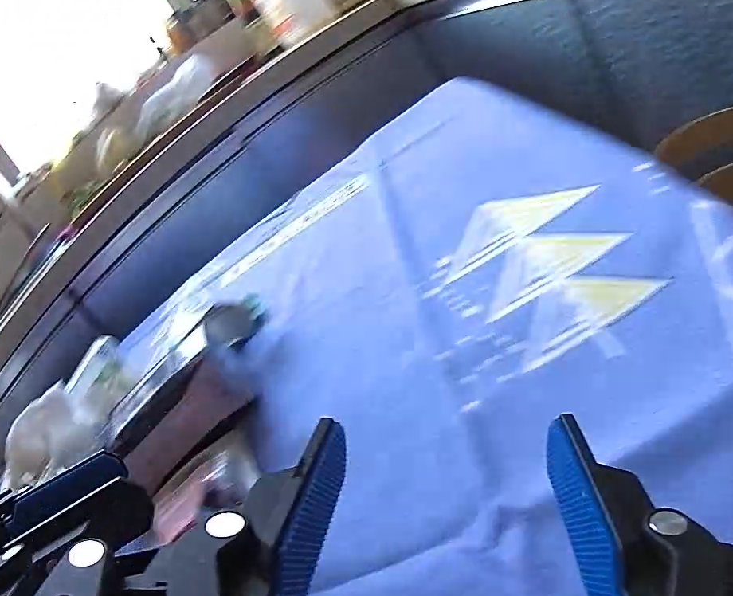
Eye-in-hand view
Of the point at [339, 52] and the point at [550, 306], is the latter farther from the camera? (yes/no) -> No
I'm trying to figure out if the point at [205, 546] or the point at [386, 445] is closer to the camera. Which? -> The point at [205, 546] and the point at [386, 445] differ in depth, and the closer of them is the point at [205, 546].
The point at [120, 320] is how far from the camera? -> Looking through the camera, the point at [120, 320] is about 0.764 m away.
